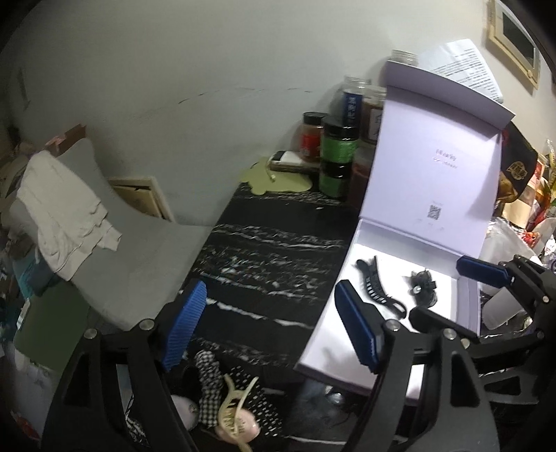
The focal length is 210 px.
- How far is point (305,355) from point (342,308), in cm? Just the number.
= 12.1
- How far is point (383,334) from where the picture was taken, in cm? Just the number.
= 6.6
- Point (278,142): more than 94 cm from the lens or not?
= No
- Estimate the camera's range to point (342,308). (Unit: cm) Just the number.
= 9.6
- How far from the camera would you say point (305,355) is, in cm? Just the number.
= 17.9
- Which of these is closer to the viewer: point (220,139) or point (202,48)?
= point (202,48)
- distance camera point (145,143)
(Unit: cm) Just the number.
= 63.1
